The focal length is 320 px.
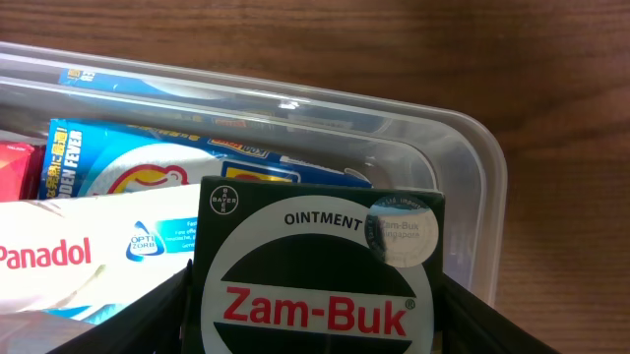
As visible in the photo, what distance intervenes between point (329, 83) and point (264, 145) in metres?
0.05

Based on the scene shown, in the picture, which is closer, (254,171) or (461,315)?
(461,315)

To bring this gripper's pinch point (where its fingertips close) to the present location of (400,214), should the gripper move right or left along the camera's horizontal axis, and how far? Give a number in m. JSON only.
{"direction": "right", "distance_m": 0.022}

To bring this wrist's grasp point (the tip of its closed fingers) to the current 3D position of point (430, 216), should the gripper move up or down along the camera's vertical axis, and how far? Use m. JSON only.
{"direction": "up", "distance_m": 0.025}

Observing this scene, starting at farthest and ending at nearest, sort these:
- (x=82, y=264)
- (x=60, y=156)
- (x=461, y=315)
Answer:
1. (x=60, y=156)
2. (x=82, y=264)
3. (x=461, y=315)

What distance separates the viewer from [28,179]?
0.526ft

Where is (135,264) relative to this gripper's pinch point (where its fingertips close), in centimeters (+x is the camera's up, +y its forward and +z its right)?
(-0.5, 4.8, -8.0)

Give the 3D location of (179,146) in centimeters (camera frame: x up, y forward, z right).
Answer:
(1.5, 16.4, -6.8)

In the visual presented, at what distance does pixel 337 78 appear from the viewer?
7.63 inches

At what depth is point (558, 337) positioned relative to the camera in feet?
0.61

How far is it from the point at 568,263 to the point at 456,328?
0.541 feet

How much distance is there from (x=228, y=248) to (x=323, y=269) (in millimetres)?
23

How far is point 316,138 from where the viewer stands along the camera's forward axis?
188 mm

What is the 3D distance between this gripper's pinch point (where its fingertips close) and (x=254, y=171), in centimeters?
8.1

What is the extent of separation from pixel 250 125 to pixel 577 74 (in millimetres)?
198

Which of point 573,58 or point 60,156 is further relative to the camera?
point 573,58

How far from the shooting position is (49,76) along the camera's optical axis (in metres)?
0.20

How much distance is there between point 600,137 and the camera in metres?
0.19

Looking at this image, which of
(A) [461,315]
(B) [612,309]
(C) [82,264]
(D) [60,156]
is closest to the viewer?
(A) [461,315]

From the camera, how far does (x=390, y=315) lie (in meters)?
0.07

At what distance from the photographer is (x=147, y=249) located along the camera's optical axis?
0.14 meters

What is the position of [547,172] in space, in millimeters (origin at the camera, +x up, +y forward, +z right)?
(2, 189, 141)

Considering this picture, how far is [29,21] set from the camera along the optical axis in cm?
20.0

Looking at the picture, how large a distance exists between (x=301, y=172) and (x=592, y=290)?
0.18 meters

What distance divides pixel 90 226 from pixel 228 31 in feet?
0.44

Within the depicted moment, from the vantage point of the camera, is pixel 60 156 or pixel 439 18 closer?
pixel 60 156

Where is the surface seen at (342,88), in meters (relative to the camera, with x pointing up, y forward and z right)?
(0.053, 0.194, 0.018)
